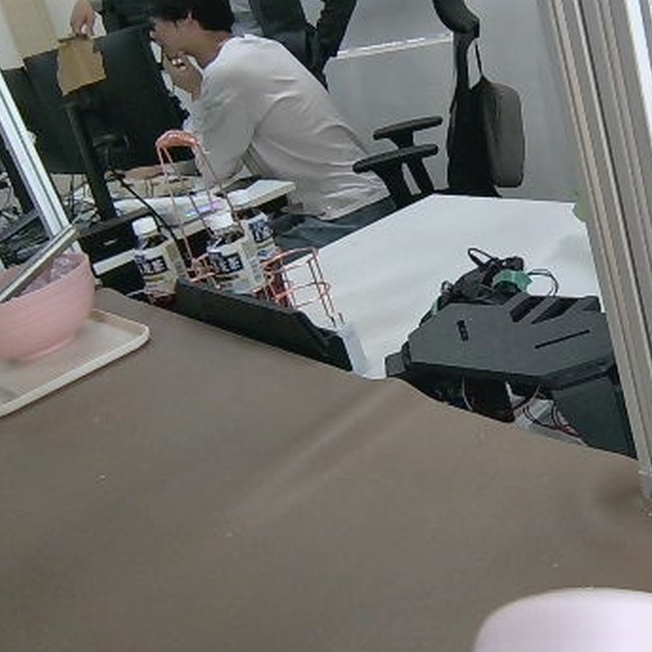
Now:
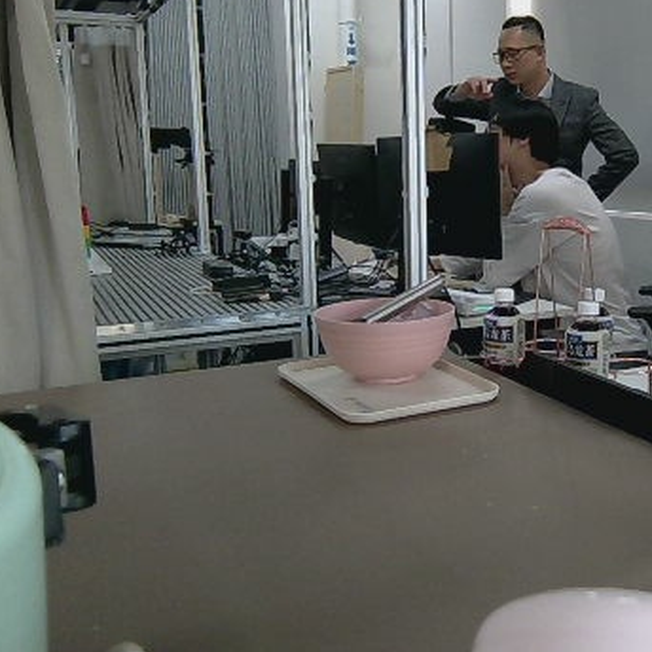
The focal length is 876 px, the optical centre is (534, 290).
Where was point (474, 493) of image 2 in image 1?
[93, 468]
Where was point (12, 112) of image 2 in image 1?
out of view
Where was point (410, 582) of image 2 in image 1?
[0, 596]
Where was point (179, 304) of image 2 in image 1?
out of view
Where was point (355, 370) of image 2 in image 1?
out of view
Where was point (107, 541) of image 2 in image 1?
out of view
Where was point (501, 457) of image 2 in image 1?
[133, 414]
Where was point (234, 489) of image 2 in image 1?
out of view
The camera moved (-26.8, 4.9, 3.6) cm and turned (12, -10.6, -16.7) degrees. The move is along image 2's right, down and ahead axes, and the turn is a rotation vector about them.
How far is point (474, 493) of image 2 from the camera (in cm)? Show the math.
Same point in image 1: (93, 468)
Lens distortion: small
Corrected for the turn = (93, 468) rotated by (-12, 10.6, 16.7) degrees = (207, 534)
Disparity in x = 207 − 474 = -267 px
Pixels from centre = 207 − 534 = -327 px
Depth = (focal length × move right − pixels from centre × move ahead) ÷ disparity = (876 × (-26.8) − (-327) × 3.6) ÷ (-267) = (-23476.8 − (-1177.2)) ÷ (-267) = -22299.6 ÷ (-267) = 83.5 cm
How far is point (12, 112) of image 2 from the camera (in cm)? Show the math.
Same point in image 1: out of view, so can't triangulate
Depth by eye ≈ 162.2 cm
